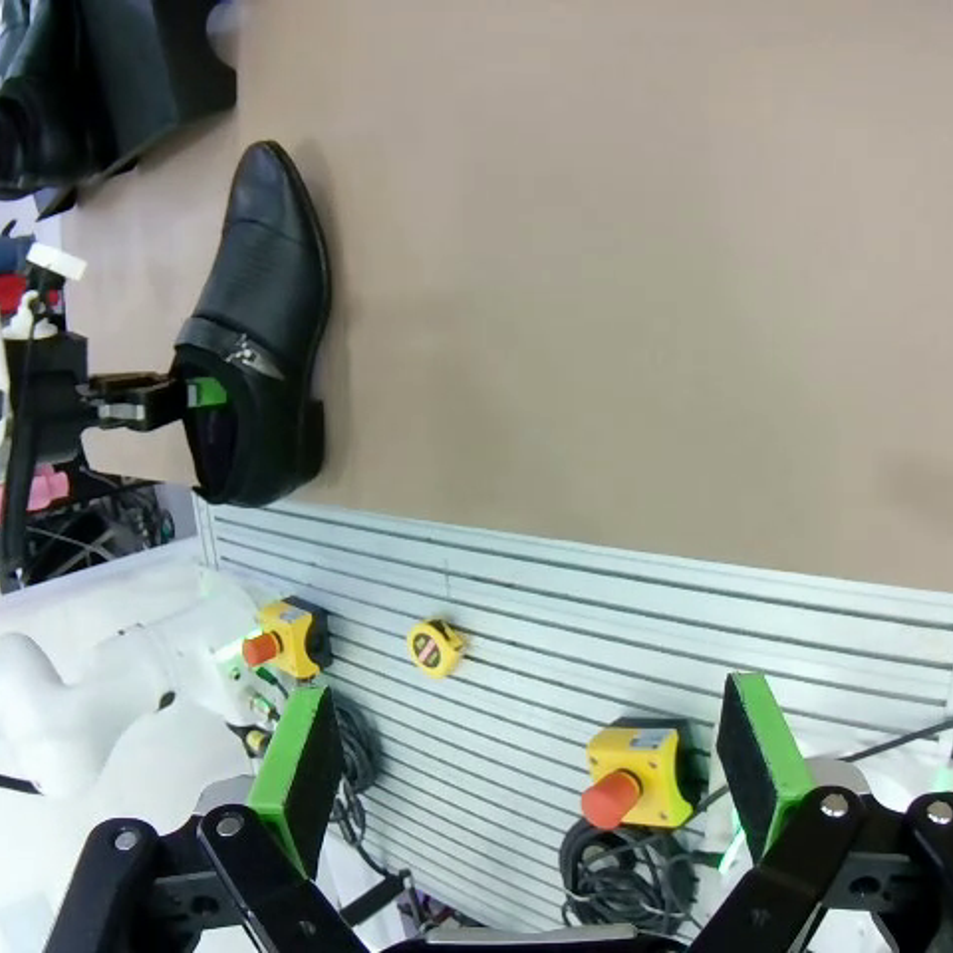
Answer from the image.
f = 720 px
Which do you think is wider in real life, the yellow tape measure @ (435, 646) or the shoe @ (251, 336)?

The shoe

For the shoe @ (251, 336), the stationary target, which direction must the yellow tape measure @ (435, 646) be moved horizontally in the image?

Left

Answer down or up: on screen, which way is the shoe @ (251, 336) from the yellow tape measure @ (435, 646)?

Up

Does moving the shoe @ (251, 336) to where the yellow tape measure @ (435, 646) is mean moving it farther from the camera or closer to the camera?

Farther

